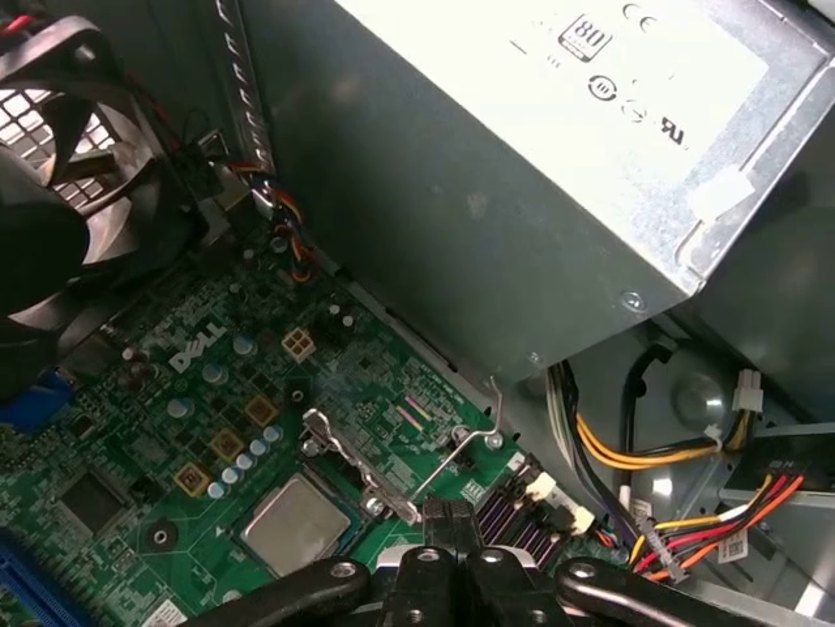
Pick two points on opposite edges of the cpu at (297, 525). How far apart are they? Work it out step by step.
Actual span ≈ 3.3 cm
Opposite edges: (264, 561), (325, 497)
Apparent span = sqrt((325 - 264)^2 + (561 - 497)^2) = 88 px
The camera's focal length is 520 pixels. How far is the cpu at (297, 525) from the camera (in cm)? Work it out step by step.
Distance = focal length * actual span / apparent span = 520 * 3.3 / 88 = 19.5 cm
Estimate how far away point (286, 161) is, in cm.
19.8
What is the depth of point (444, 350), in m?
0.24
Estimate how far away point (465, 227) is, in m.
0.14
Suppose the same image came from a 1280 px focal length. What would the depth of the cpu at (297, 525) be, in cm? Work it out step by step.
Distance = focal length * actual span / apparent span = 1280 * 3.3 / 88 = 48.0 cm
